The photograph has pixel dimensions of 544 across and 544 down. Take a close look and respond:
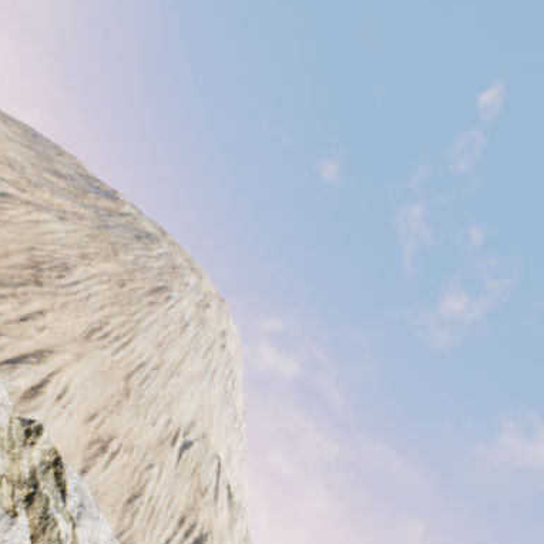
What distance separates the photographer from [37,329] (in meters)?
38.5

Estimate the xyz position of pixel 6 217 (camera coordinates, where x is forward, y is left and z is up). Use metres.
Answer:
(45.67, 23.79, 4.34)

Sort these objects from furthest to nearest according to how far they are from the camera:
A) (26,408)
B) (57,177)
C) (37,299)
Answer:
(57,177) > (37,299) > (26,408)

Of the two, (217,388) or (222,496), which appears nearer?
(222,496)

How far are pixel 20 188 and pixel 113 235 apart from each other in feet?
44.4

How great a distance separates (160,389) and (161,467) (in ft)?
33.0

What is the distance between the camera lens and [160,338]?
187 feet

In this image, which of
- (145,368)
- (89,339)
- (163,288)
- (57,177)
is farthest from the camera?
(57,177)

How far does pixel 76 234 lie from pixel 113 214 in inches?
773

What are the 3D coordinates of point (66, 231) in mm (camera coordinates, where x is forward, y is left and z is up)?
(53636, 22045, 3724)

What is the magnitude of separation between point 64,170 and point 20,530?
7112 centimetres

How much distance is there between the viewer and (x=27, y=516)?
13562 mm

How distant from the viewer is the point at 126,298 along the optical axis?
54.9m

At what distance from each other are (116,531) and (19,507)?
23.8 metres

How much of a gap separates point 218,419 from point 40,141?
5256cm

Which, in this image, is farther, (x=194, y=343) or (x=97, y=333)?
(x=194, y=343)

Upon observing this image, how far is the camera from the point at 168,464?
4470 centimetres

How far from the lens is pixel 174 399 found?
53515mm

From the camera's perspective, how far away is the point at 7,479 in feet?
43.6

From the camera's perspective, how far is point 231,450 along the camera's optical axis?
2703 inches

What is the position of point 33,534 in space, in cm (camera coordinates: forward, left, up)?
(1327, 697, -778)

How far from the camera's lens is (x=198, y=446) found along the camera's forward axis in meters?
52.3

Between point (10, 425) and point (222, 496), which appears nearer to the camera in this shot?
point (10, 425)
